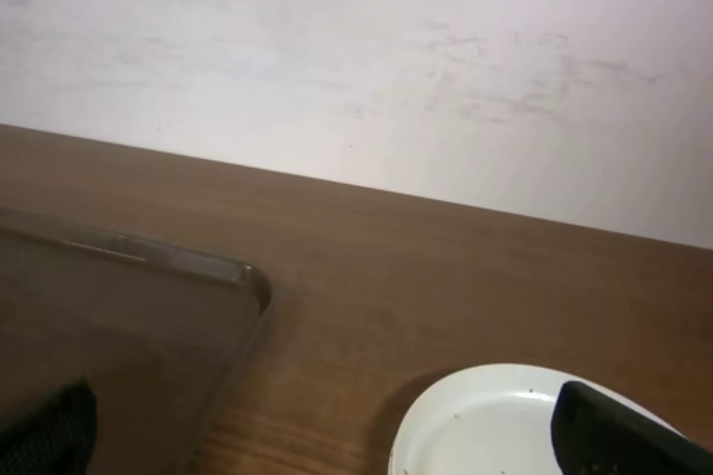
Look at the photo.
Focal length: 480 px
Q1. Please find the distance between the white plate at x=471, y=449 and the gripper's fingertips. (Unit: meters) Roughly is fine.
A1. 0.22m

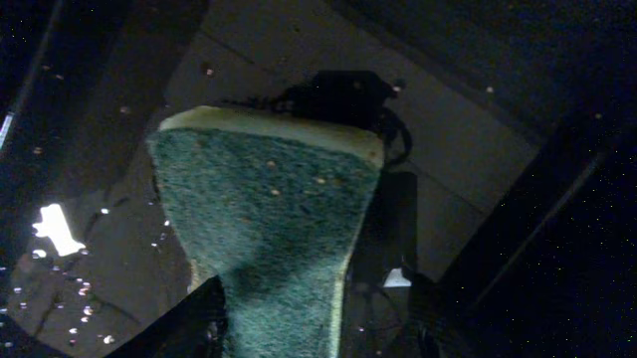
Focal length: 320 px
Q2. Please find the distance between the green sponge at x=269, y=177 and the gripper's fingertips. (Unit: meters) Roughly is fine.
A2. 0.04m

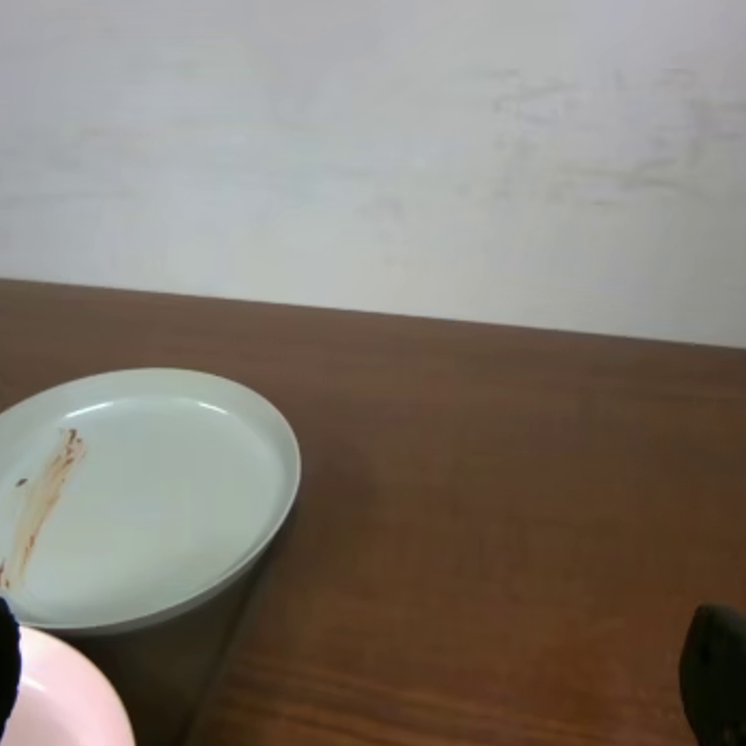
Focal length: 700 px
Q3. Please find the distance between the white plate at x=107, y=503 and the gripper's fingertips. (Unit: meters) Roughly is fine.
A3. 0.31m

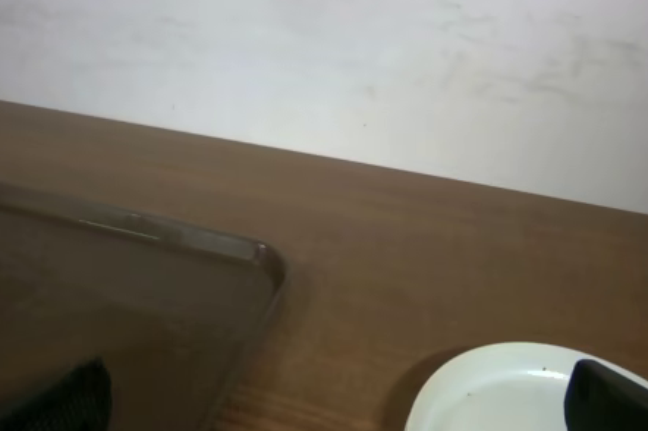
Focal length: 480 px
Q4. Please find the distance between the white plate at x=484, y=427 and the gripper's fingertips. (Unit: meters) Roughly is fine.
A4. 0.22m

